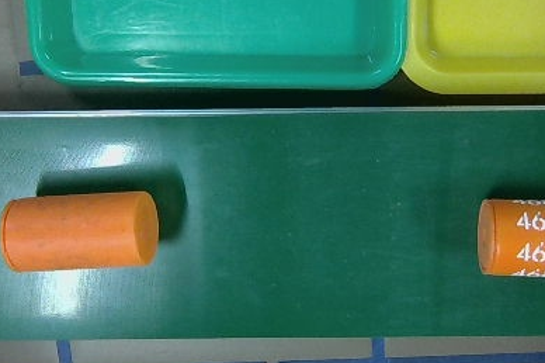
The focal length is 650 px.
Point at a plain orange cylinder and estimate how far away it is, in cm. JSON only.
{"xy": [73, 230], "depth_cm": 38.7}
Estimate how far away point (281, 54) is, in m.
0.456
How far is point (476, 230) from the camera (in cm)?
42.0
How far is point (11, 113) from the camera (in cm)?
40.7
